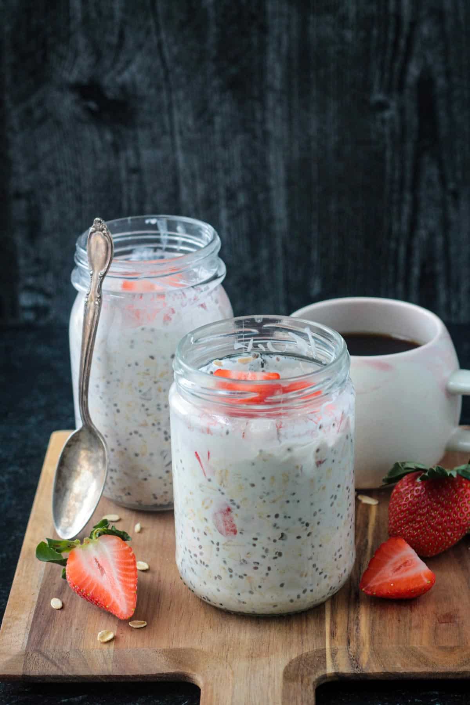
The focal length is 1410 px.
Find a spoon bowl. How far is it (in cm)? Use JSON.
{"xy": [79, 481], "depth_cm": 66.7}
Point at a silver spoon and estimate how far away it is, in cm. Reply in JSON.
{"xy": [83, 440], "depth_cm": 66.4}
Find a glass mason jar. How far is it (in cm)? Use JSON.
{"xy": [145, 342], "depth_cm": 63.9}
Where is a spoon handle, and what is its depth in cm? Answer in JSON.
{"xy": [92, 305], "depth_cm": 63.6}
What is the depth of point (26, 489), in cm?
72.3
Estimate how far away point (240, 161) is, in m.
0.868
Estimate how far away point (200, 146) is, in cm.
86.4
